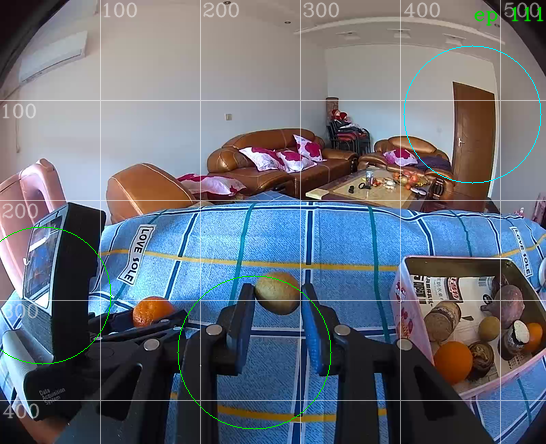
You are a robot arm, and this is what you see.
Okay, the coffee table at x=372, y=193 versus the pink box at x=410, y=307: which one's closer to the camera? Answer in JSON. {"estimate": "pink box"}
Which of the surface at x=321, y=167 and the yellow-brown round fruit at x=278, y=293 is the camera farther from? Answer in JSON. {"estimate": "surface at x=321, y=167"}
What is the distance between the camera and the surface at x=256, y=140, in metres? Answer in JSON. {"estimate_m": 2.45}
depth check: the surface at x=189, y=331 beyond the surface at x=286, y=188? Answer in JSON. {"estimate": false}
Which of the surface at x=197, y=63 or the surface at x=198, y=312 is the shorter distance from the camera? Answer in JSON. {"estimate": "surface at x=198, y=312"}
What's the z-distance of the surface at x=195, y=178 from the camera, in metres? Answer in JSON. {"estimate_m": 1.35}
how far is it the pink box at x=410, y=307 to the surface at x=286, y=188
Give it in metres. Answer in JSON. {"estimate_m": 1.93}
